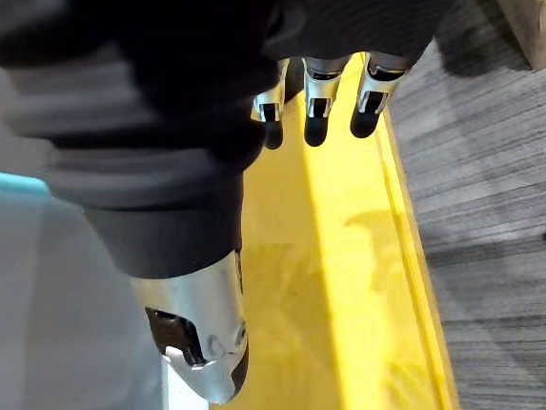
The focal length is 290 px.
How far is the spot at pixel column 455, row 116 beyond the spot at pixel column 500, row 303 as seen from the camera? A rough figure will do.

My estimate is 9 cm.

What's the as-the-crow-flies distance from the floor @ column 510, row 235 to the spot at pixel column 489, row 265? A rough figure will do.

The distance is about 6 cm.

Please compute the straight-line distance between the spot at pixel column 502, row 32 and the spot at pixel column 369, row 73. A rough figure will do.

66 cm

how far away is the floor @ column 510, row 235 from the camera in this shot
A rough figure will do.

I'd estimate 51 cm.

